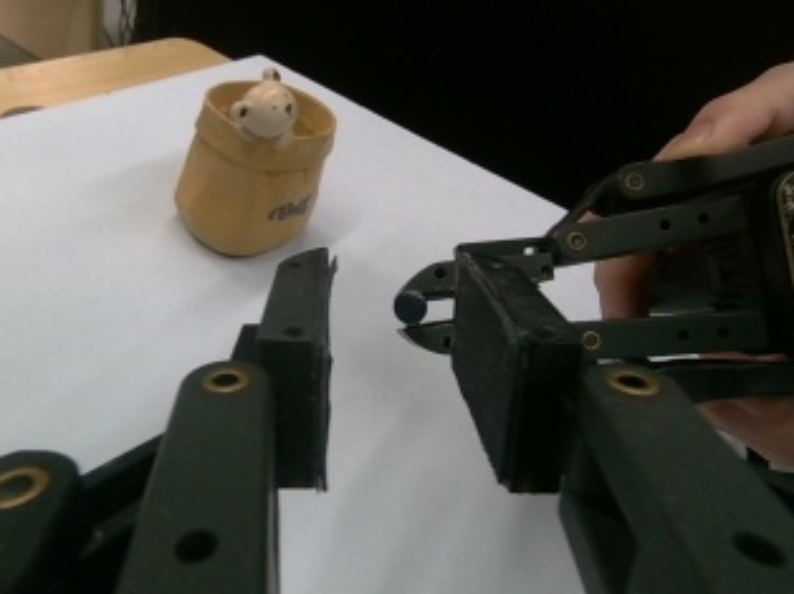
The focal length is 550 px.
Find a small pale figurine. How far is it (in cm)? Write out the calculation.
Location: (266, 107)
Endpoints: (246, 91), (292, 134)
Apparent span = sqrt((292 - 246)^2 + (134 - 91)^2) = 63 px
Actual span ≈ 3.0 cm
Depth = focal length * actual span / apparent span = 550 * 3.0 / 63 = 26.2 cm
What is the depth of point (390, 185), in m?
0.433
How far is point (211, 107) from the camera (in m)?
0.281
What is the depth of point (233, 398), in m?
0.073
